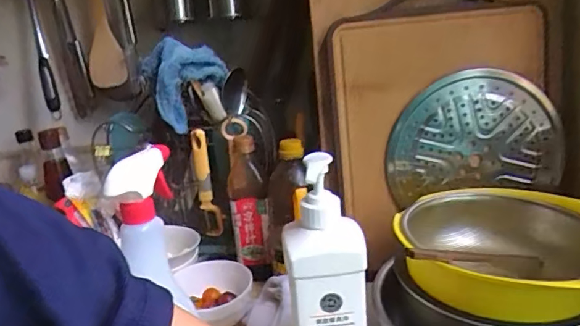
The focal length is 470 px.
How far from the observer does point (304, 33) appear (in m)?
0.80

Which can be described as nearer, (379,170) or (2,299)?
(2,299)

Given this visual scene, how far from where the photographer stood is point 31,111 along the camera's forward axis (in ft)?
3.19

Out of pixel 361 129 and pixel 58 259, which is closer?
pixel 58 259

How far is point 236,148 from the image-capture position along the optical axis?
0.75 metres

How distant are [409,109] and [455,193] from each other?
13.2 centimetres

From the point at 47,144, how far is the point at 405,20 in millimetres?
639

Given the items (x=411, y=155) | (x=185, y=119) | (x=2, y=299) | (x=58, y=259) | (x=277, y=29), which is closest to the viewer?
(x=2, y=299)

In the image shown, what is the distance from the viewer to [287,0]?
0.79 metres

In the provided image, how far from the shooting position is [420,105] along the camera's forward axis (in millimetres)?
668

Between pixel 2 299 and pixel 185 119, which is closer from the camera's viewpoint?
pixel 2 299

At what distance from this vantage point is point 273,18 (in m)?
0.88

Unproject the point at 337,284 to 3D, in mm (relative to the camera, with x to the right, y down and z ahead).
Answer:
(47, 120, 467)

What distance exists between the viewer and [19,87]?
965mm

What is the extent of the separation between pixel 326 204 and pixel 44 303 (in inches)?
11.03

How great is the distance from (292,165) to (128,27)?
0.45 m

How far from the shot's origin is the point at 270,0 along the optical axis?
0.86 m

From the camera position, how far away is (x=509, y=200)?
0.62 metres

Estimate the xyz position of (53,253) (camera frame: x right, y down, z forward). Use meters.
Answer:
(-0.135, 0.052, 0.270)

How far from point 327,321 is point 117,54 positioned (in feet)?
2.21

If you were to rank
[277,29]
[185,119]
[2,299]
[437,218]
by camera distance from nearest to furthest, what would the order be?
[2,299] → [437,218] → [185,119] → [277,29]

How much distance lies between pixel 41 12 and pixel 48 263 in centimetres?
80.1

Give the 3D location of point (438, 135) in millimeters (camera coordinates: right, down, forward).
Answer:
(214, -40, 683)
